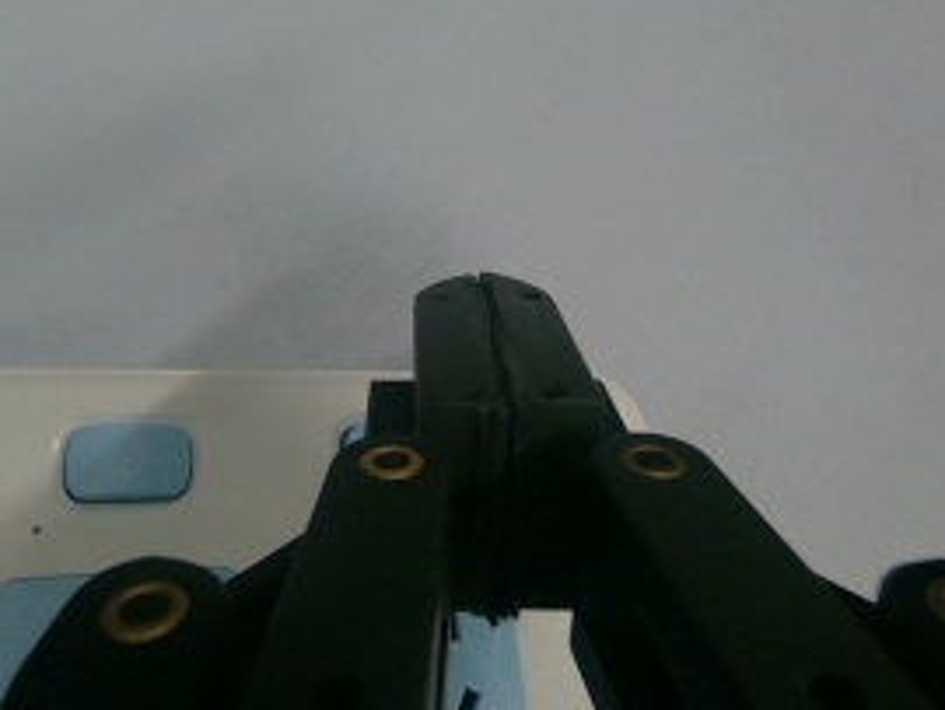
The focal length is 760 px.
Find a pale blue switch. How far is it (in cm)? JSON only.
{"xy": [131, 456], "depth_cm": 11.6}
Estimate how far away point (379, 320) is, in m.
0.17
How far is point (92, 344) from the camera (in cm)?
15.4
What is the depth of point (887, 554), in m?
0.18
